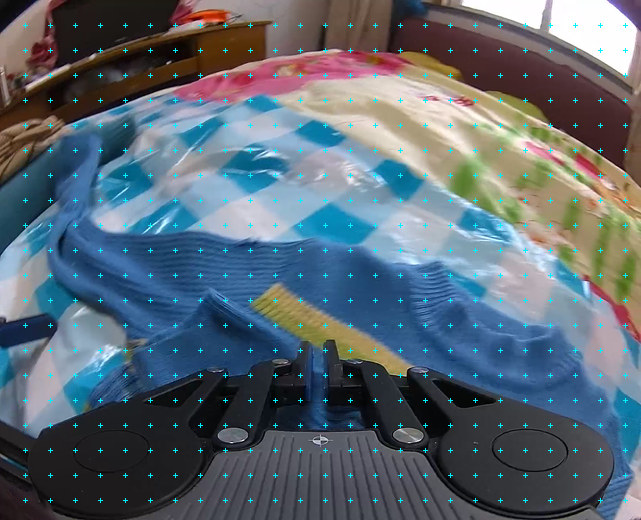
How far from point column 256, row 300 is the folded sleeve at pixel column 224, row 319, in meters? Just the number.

0.030

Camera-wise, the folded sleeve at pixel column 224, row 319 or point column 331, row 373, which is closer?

point column 331, row 373

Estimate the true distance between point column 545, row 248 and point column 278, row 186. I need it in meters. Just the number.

0.282

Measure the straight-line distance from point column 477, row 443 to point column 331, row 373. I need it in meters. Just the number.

0.056

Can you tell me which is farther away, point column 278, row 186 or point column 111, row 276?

point column 278, row 186

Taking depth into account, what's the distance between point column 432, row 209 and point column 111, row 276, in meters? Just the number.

0.283

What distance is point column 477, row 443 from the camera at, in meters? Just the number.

0.051

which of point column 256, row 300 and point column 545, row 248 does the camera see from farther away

point column 545, row 248

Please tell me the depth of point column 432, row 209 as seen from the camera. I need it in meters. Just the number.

0.273

